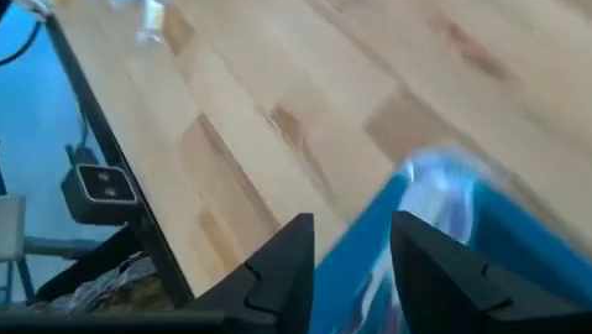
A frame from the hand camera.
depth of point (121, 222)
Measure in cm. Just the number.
35.2
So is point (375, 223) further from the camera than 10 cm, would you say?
Yep
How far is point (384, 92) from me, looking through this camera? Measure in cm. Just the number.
26.2
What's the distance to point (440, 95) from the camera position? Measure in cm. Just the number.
24.2
